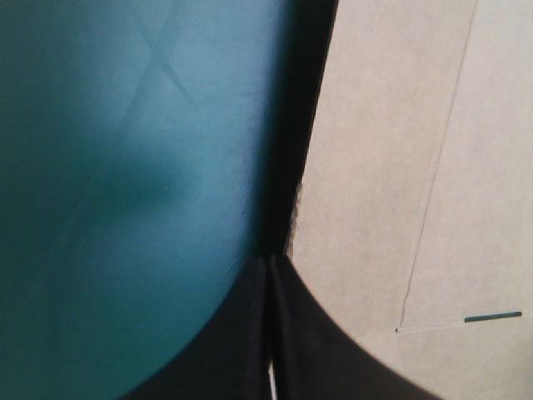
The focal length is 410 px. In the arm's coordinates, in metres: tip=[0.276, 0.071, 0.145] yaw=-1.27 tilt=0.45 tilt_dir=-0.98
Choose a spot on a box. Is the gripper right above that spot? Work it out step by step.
Box: at (400, 167)
Going straight down, the gripper lands at: (199, 218)
Gap right in the picture ≈ 0.111 m
Gap up in the picture ≈ 0.011 m
Picture right, in the arm's axes = (cos(yaw), sin(yaw)) = (cos(-1.27), sin(-1.27)) = (0.296, -0.955)
Picture up, in the arm's axes = (-sin(yaw), cos(yaw)) = (0.955, 0.296)
Move = gap right * picture right + gap up * picture up = 0.111 * (0.296, -0.955) + 0.011 * (0.955, 0.296) = (0.043, -0.103) m
Target = tip + move = (0.276, 0.071) + (0.043, -0.103) = (0.319, -0.032) m
Length of the move = sqrt(0.043^2 + (-0.103)^2) = 0.112 m
Lined up (within 0.02 m)? 0.112 >= 0.02, so no
